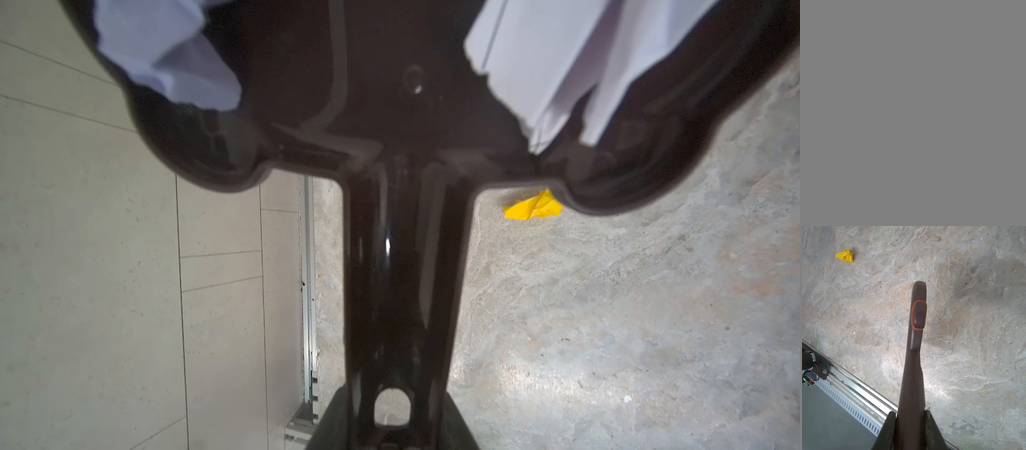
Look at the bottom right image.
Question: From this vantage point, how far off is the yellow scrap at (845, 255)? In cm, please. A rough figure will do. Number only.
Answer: 39

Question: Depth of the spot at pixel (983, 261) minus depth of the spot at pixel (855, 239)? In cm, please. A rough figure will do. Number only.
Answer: -11

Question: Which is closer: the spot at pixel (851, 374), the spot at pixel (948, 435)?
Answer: spot at pixel (948, 435)

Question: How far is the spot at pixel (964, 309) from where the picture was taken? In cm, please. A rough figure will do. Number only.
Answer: 31

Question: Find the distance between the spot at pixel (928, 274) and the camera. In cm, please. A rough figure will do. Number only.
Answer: 34

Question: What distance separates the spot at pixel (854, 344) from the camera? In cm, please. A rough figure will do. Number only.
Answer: 42

